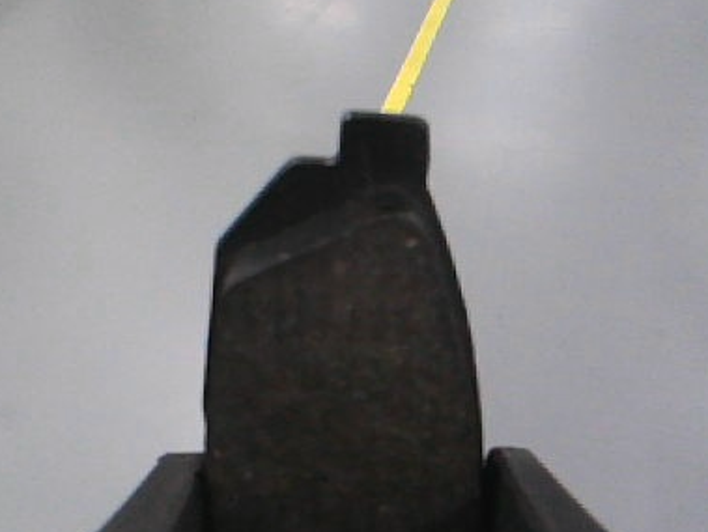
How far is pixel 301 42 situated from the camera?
9.109 ft

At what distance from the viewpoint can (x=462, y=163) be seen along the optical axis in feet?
7.331

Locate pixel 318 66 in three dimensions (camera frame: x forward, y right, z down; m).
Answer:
(2.649, -0.101, -0.571)

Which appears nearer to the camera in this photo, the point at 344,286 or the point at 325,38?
the point at 344,286

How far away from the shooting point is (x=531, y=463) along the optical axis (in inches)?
5.56

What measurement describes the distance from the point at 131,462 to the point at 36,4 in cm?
202.8

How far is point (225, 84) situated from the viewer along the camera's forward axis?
8.327 ft

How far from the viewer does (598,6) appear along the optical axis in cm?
307.1

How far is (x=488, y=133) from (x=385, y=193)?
89.85 inches

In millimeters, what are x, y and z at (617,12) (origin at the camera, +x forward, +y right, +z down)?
(3032, 852, -823)

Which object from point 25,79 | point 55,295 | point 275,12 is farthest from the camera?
point 275,12

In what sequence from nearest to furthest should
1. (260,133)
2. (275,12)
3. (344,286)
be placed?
(344,286) → (260,133) → (275,12)

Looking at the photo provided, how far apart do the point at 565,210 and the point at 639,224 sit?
0.163 m

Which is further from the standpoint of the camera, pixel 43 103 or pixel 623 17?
pixel 623 17

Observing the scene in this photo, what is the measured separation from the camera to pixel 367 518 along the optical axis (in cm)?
12.0

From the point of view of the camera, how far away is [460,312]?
0.123 metres

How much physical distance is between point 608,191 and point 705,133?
1.392 ft

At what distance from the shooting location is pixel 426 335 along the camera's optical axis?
120mm

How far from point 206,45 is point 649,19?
1.401 meters

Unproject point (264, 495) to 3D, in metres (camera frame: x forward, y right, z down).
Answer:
(0.119, -0.012, 0.030)

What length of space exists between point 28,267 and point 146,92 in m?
0.799

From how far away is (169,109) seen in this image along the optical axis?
242.3 centimetres

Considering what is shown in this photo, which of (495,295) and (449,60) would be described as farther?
(449,60)
